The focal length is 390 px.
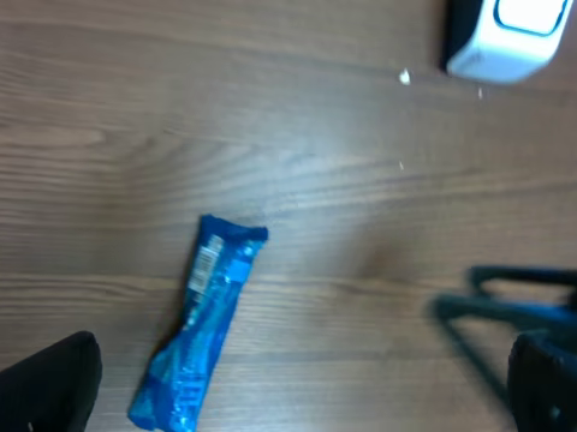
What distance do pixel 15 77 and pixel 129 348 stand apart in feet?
0.81

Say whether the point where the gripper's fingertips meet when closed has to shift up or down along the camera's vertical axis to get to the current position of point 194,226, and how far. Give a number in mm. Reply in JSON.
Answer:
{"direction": "up", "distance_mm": 25}

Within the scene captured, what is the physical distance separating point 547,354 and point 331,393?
1.102 feet

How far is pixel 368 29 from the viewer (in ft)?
1.26

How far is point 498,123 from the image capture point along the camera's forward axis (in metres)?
0.41

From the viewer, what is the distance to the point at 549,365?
7.5cm

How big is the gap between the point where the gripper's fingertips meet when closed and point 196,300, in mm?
252

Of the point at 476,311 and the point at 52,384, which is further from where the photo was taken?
the point at 476,311

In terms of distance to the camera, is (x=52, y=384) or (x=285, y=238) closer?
(x=52, y=384)

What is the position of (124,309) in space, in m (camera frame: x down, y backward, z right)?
(0.081, -0.341, -0.142)

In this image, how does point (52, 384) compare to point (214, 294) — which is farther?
point (214, 294)

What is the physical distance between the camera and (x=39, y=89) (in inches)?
12.88

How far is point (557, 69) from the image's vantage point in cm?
43.0

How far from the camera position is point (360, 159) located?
1.257 ft

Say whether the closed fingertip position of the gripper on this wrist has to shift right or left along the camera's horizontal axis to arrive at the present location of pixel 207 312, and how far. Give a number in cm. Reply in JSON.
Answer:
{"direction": "left", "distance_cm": 7.0}

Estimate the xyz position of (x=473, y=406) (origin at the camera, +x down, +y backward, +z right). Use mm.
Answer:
(206, -412, 199)

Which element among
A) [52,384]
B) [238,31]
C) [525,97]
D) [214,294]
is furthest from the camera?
[525,97]

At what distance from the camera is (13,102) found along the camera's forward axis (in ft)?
1.06

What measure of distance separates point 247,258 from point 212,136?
0.381 ft

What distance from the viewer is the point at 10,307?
32.4cm

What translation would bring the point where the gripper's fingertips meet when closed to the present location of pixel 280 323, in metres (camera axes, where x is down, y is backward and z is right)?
(0.068, -0.274, -0.009)

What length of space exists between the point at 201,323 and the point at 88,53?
0.25 m

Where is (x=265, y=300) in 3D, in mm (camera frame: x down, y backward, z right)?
(79, -366, -22)

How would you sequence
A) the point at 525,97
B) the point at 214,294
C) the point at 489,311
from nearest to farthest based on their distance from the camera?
the point at 489,311 → the point at 214,294 → the point at 525,97

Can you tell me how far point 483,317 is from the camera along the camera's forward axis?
0.18 m

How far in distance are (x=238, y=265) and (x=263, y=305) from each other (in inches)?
2.34

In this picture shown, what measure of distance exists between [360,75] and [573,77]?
0.864 feet
